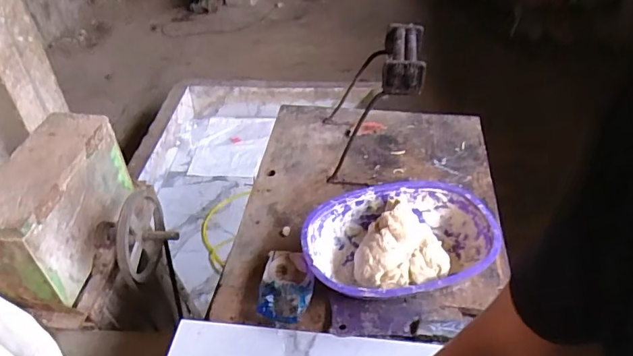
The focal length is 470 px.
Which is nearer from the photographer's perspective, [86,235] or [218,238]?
[86,235]

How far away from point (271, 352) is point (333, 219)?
0.247m

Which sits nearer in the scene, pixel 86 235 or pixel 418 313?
pixel 418 313

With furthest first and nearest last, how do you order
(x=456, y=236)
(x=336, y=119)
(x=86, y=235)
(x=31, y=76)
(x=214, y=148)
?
(x=214, y=148)
(x=31, y=76)
(x=336, y=119)
(x=86, y=235)
(x=456, y=236)

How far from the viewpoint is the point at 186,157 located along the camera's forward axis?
2.374 metres

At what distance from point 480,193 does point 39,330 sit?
2.811ft

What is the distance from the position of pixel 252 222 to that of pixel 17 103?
4.167ft

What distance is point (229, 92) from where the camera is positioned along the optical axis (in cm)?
250.7

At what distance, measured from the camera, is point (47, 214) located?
33.49 inches

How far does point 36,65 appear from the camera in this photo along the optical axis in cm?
170.3

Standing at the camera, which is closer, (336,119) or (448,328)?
(448,328)

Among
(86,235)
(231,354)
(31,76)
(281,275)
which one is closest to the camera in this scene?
(231,354)

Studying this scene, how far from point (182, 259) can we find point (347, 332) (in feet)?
4.609

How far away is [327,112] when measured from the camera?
3.731 feet

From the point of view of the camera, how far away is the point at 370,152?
102.7cm

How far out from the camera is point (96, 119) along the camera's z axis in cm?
101.8

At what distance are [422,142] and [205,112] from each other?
1.757 m

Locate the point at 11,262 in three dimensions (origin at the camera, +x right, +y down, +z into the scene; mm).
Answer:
(-544, 151, 842)

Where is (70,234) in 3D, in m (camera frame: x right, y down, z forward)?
(-0.490, 0.112, 0.939)

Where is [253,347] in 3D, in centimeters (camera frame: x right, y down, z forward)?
(-9.1, 24.5, 68.1)

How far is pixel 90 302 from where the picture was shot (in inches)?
38.46

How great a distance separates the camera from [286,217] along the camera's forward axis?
886mm

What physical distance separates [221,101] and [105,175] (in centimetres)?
151.2
